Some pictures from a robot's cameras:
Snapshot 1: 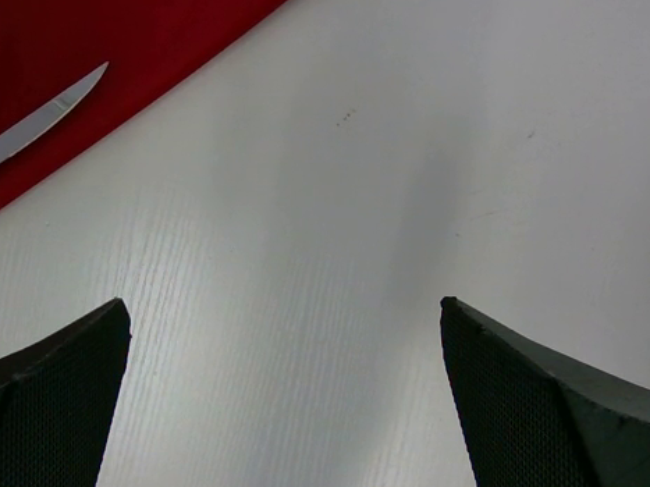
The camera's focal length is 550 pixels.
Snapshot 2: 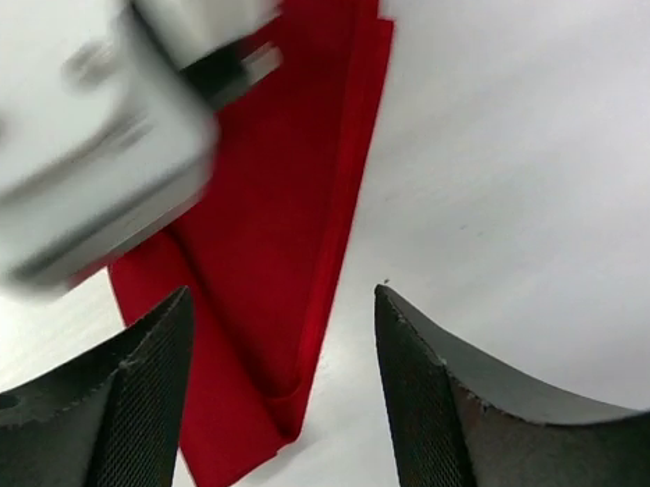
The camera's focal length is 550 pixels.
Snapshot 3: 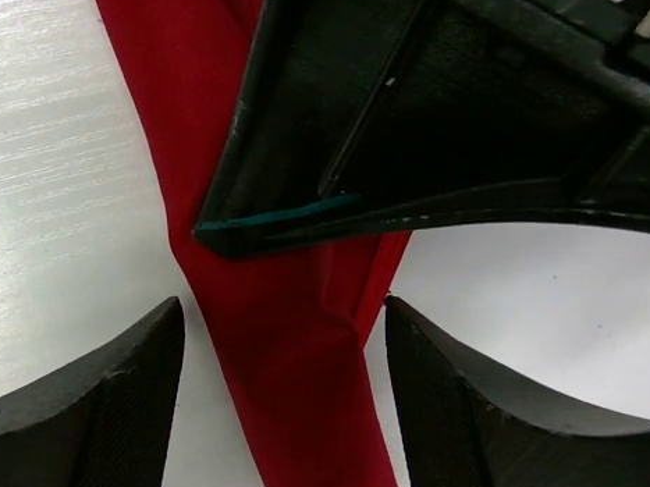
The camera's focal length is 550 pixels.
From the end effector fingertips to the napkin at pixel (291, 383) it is 2.1 cm.
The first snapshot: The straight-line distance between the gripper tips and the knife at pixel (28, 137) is 26.8 cm.
